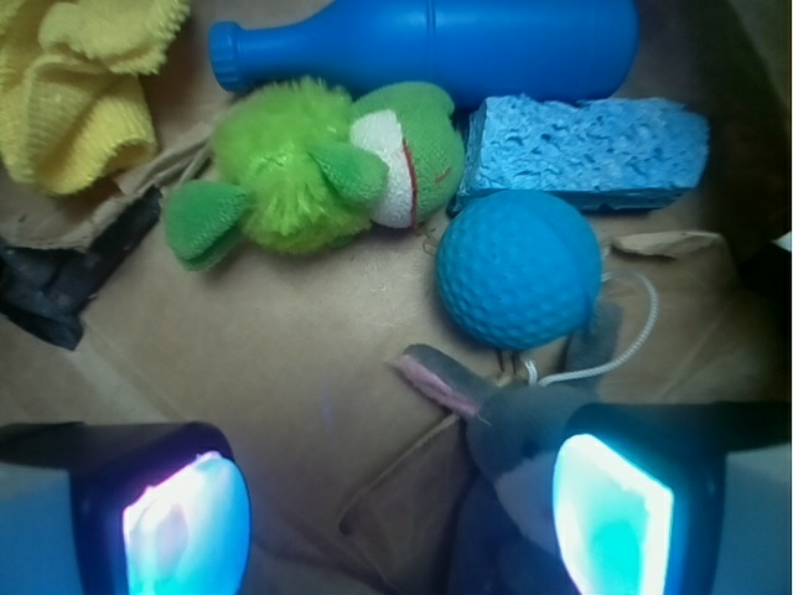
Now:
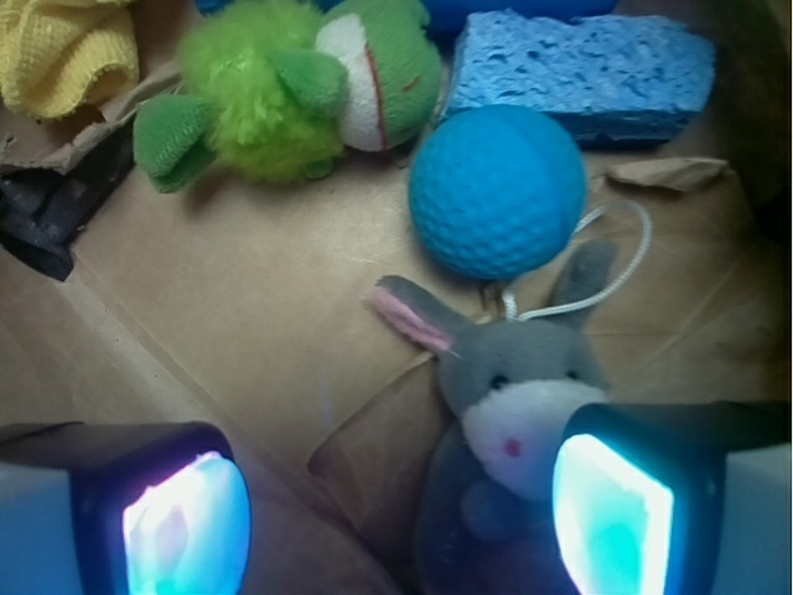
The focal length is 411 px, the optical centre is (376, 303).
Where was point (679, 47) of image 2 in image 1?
[676, 128]
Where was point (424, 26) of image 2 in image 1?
[450, 116]
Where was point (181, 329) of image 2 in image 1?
[203, 396]
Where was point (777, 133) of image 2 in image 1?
[759, 195]
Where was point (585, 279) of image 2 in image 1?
[596, 343]
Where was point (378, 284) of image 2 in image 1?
[405, 352]
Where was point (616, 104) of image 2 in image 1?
[620, 183]
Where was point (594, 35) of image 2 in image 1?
[599, 118]
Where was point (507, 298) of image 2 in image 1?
[528, 363]
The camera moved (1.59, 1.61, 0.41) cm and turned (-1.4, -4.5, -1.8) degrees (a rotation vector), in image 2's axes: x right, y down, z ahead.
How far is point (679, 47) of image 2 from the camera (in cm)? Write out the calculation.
In image 1: (676, 128)
Lens distortion: too large to triangulate
Depth ≈ 9.2 cm
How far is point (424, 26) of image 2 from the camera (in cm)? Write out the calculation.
In image 1: (450, 116)
Lens distortion: too large to triangulate
Depth ≈ 9.0 cm
